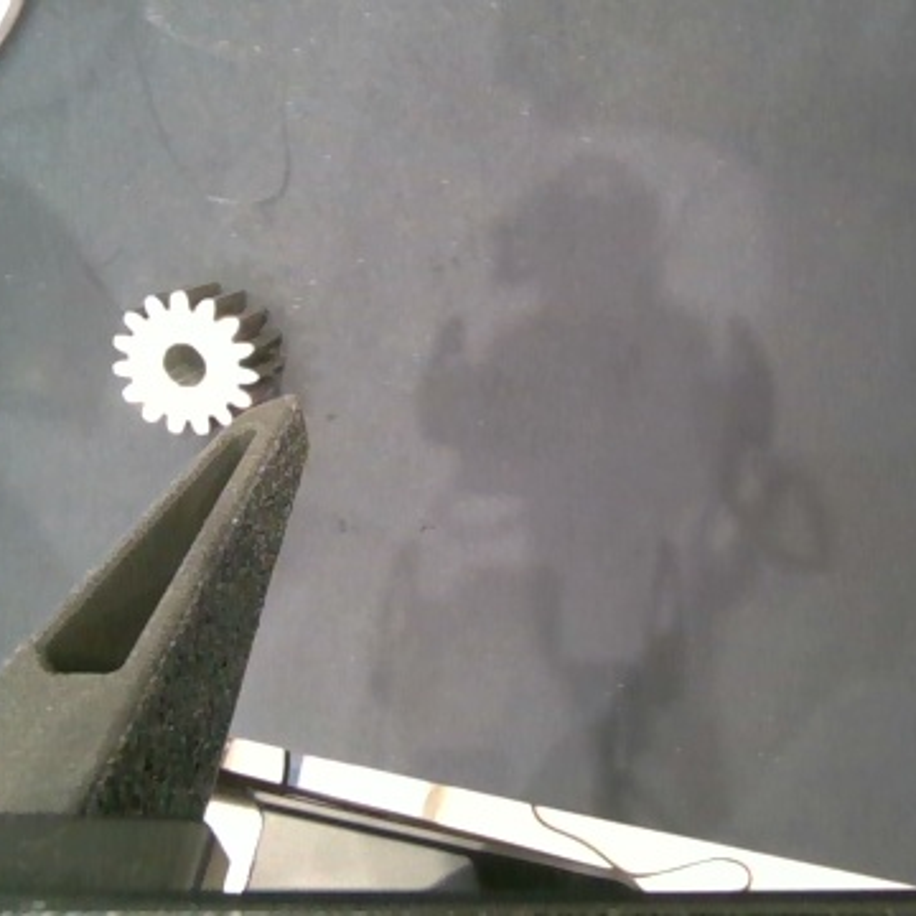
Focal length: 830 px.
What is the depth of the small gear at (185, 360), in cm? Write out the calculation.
Actual span ≈ 5.7 cm
Endpoints: (128, 398), (265, 310)
Span in pixels = sqrt((265 - 128)^2 + (398 - 310)^2) = 163 px
Depth = focal length * actual span / span in pixels = 830 * 5.7 / 163 = 29.0 cm
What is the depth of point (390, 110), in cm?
28.8
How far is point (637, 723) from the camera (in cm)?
36.0
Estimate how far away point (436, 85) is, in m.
0.28
